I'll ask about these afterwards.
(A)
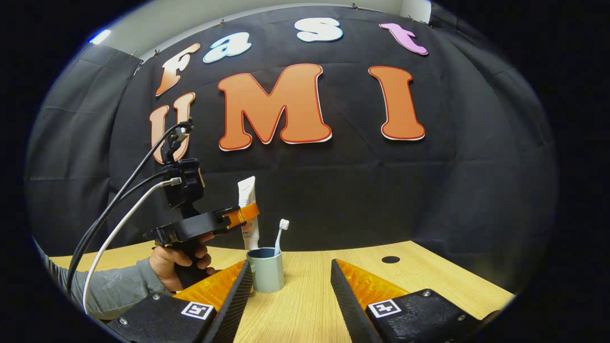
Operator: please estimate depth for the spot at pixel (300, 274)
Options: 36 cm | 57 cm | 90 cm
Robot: 36 cm
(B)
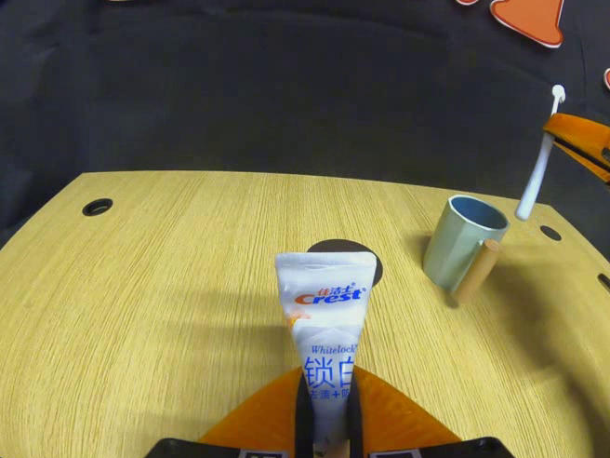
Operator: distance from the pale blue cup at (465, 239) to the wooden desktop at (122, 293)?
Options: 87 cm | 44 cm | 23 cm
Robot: 44 cm
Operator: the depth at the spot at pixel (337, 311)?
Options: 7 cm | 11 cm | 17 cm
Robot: 11 cm
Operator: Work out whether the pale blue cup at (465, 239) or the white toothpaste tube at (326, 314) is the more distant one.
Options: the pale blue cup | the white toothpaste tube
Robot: the pale blue cup
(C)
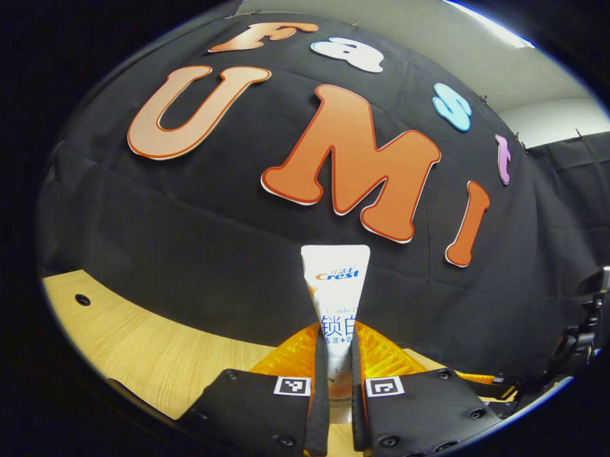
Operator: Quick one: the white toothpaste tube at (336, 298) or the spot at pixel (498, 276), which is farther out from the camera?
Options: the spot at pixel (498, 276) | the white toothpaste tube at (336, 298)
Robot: the spot at pixel (498, 276)
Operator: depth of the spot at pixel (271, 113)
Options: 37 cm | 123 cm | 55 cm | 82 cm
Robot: 37 cm
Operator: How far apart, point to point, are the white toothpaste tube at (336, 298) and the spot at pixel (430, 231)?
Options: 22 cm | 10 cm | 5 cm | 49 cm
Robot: 49 cm
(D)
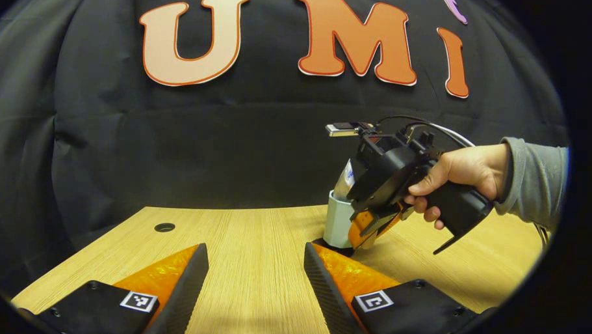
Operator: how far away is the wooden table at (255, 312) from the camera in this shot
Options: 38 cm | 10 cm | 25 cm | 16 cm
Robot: 25 cm
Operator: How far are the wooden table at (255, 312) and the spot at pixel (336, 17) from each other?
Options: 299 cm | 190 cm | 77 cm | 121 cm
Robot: 77 cm
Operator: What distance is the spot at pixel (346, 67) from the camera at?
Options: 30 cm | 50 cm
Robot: 50 cm
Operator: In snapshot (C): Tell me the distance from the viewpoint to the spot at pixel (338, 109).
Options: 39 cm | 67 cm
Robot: 39 cm
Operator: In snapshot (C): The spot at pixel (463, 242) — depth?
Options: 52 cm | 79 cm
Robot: 52 cm
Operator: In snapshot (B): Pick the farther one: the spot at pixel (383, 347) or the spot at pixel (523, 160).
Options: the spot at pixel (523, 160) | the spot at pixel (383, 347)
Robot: the spot at pixel (523, 160)
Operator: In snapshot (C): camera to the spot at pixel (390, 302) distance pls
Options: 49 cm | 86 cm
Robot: 49 cm
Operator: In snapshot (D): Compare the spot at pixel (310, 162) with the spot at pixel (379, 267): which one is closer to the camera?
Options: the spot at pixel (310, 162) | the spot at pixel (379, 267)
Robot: the spot at pixel (379, 267)
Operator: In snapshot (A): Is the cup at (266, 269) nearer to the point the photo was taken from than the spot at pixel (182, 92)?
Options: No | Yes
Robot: Yes
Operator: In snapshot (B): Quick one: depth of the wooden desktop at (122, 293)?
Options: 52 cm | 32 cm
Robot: 32 cm
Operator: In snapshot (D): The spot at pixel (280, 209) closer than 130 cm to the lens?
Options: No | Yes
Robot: Yes
